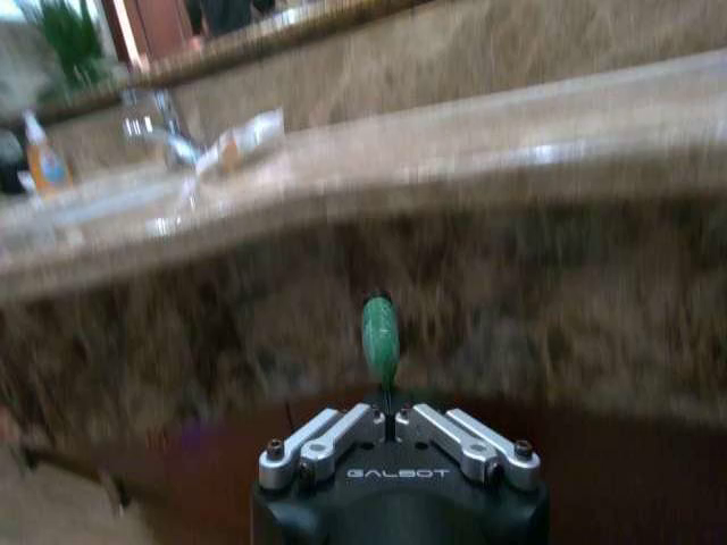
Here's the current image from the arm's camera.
Seen from the camera, the spot at (184,143) lies at a depth of 32.9 inches.
Seen from the camera, the spot at (303,228) lies at a depth of 16.7 inches.
In camera coordinates, the spot at (700,291) has a depth of 12.5 inches.
